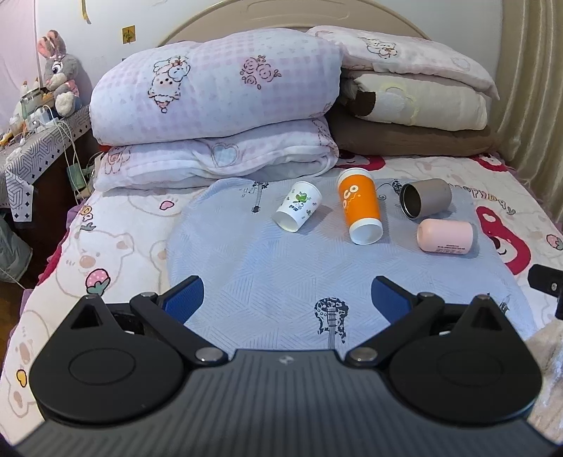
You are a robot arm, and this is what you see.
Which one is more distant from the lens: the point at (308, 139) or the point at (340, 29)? point at (340, 29)
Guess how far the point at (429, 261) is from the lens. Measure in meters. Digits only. 0.410
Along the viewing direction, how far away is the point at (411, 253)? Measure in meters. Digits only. 0.430
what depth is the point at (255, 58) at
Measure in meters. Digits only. 0.472
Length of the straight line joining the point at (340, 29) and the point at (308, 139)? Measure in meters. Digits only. 0.462
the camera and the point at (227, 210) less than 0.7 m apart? yes
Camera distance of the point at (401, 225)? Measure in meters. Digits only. 0.486
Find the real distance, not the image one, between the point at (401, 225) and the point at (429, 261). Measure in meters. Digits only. 0.101
